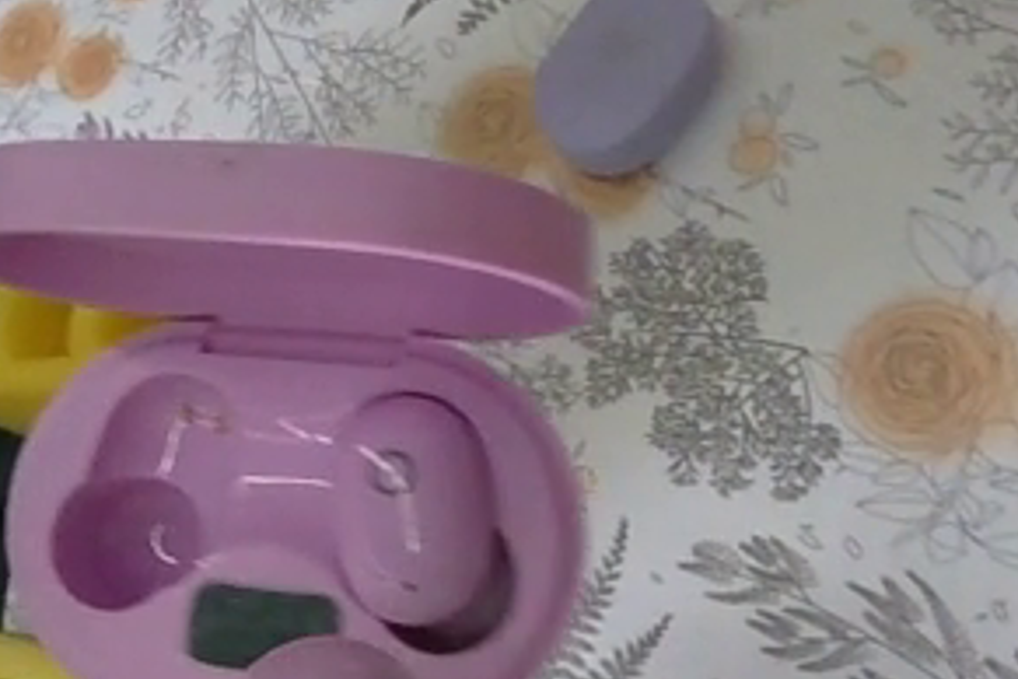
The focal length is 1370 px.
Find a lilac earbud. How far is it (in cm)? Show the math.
Pixel: (414, 488)
Opposite edges: (416, 397), (416, 624)
Size in the image = 624 - 397 = 227 px
Physical size ≈ 2.1 cm
Depth = focal length * physical size / size in the image = 1370 * 2.1 / 227 = 12.7 cm
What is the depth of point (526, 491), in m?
0.13
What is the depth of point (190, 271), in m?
0.12
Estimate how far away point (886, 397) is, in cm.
34.1
